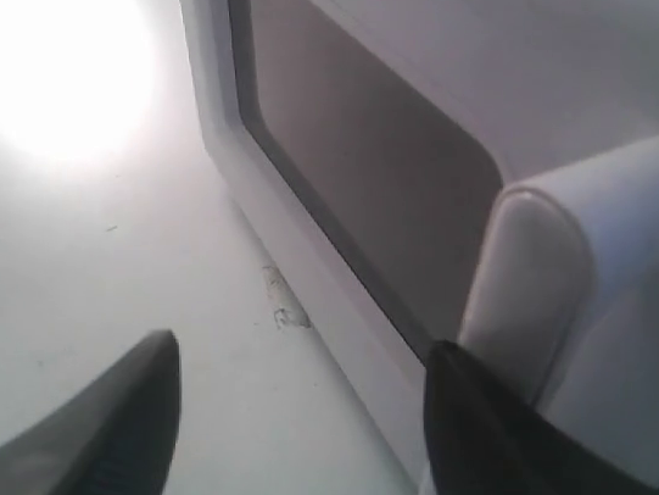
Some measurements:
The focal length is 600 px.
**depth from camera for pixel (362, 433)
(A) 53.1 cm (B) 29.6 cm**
B

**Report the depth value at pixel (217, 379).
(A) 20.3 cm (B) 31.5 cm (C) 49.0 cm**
B

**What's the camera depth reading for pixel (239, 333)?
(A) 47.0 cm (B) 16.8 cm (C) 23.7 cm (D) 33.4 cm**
D

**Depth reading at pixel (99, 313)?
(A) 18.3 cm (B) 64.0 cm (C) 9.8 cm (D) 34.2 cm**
D

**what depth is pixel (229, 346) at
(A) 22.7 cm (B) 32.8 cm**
B

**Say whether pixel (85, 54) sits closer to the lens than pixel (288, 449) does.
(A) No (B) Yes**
A

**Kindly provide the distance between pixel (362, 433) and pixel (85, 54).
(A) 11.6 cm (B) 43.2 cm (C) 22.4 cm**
B

